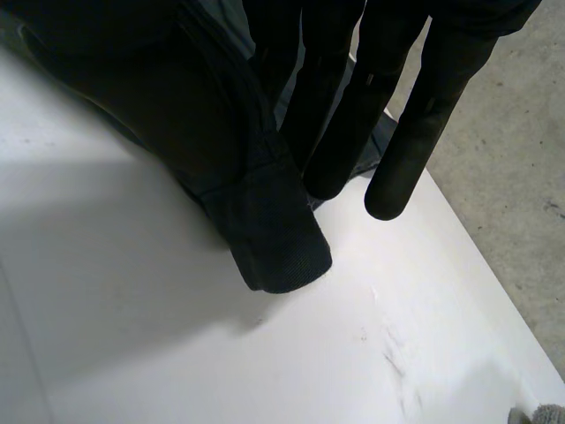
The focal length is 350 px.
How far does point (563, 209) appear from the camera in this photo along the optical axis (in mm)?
448

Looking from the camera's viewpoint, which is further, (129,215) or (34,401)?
(129,215)

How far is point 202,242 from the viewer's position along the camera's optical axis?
0.15 m

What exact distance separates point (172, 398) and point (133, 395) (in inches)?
0.49

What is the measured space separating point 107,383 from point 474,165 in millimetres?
536

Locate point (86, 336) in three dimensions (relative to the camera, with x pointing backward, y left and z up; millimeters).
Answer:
(-99, 56, -37)

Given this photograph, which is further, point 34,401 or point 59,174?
point 59,174

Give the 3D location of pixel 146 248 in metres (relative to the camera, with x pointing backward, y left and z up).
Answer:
(-0.127, 0.048, -0.014)

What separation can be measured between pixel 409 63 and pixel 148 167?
0.51 m

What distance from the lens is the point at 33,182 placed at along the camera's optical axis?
11.1cm

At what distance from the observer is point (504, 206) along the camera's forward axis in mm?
486

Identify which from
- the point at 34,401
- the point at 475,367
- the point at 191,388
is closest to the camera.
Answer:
the point at 34,401

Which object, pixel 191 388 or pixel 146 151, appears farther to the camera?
pixel 146 151

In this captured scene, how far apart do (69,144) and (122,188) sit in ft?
0.08

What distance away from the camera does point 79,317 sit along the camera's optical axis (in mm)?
101

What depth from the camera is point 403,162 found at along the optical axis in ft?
0.39

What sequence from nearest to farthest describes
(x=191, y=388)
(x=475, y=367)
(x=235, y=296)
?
(x=191, y=388)
(x=235, y=296)
(x=475, y=367)

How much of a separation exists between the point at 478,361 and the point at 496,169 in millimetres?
307

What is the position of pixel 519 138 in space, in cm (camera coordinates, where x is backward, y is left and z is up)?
(-46.7, -32.5, 9.6)

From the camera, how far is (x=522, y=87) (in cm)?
45.8

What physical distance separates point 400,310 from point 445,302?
0.09 m

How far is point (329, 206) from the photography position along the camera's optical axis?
0.789 ft

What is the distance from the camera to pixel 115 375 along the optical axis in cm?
9.9
